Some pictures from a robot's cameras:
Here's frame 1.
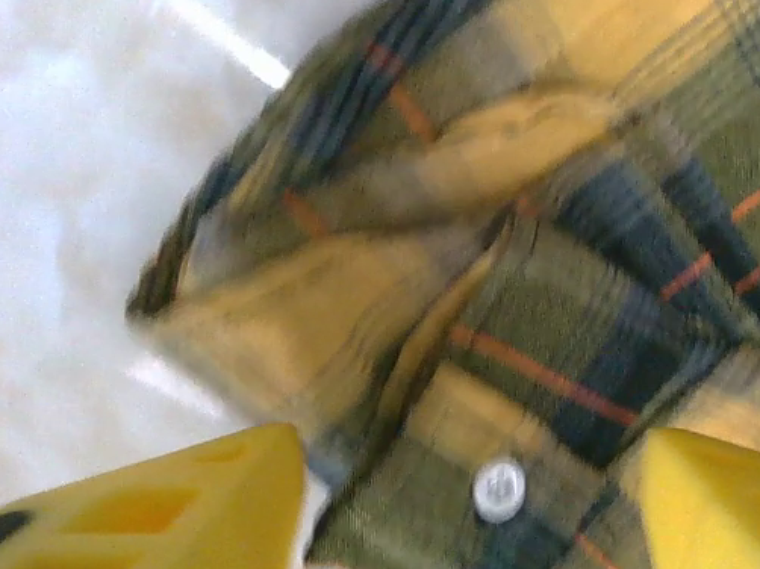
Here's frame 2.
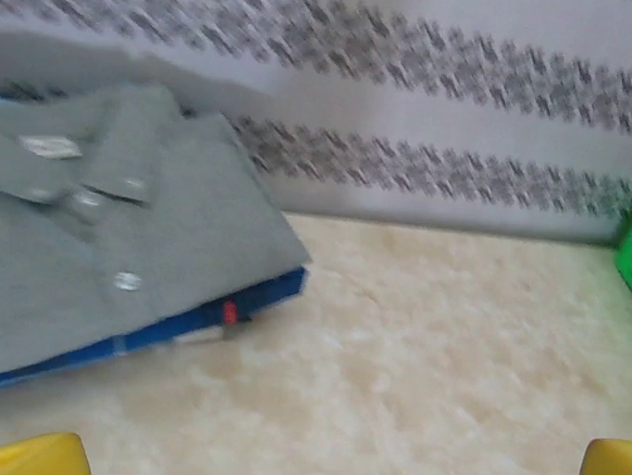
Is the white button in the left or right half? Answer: Left
